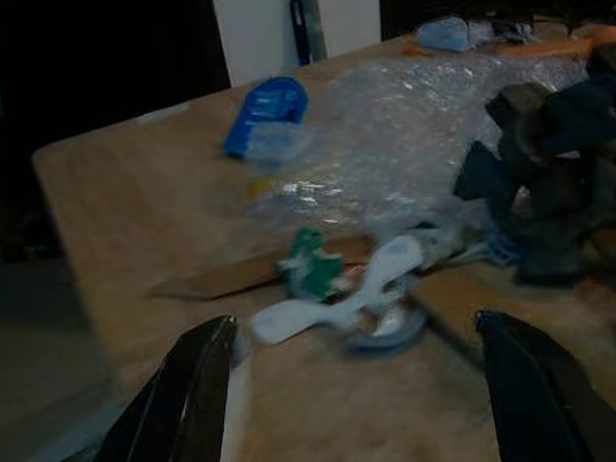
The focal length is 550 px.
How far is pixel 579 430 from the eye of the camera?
2.84 inches

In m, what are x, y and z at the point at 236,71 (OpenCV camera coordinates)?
(-0.123, -0.274, 0.947)

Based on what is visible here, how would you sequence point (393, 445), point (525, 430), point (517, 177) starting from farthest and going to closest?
point (517, 177)
point (393, 445)
point (525, 430)

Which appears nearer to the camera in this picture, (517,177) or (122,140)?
(517,177)

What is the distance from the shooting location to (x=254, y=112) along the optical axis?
480mm

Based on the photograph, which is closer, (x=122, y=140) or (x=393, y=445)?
(x=393, y=445)

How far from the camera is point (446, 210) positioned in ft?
0.99

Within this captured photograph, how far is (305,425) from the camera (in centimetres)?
22.5

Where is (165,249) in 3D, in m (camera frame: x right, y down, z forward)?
(-0.096, 0.012, 0.365)

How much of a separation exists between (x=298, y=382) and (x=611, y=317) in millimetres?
150

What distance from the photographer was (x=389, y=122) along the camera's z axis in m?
0.34

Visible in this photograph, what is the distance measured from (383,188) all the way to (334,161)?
1.52 inches

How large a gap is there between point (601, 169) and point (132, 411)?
0.26 meters

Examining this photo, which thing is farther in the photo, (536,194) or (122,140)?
(122,140)

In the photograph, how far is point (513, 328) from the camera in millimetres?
97

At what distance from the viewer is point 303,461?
21.1 centimetres

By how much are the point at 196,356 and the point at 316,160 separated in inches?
10.57

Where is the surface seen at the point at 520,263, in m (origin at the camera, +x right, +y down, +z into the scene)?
(0.109, 0.017, 0.276)

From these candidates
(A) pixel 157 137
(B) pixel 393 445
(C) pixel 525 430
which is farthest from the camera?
(A) pixel 157 137

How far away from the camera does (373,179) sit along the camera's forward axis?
1.075 ft

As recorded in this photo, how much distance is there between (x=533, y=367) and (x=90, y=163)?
20.03 inches

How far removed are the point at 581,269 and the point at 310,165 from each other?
0.562 feet

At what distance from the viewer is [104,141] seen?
1.855 feet
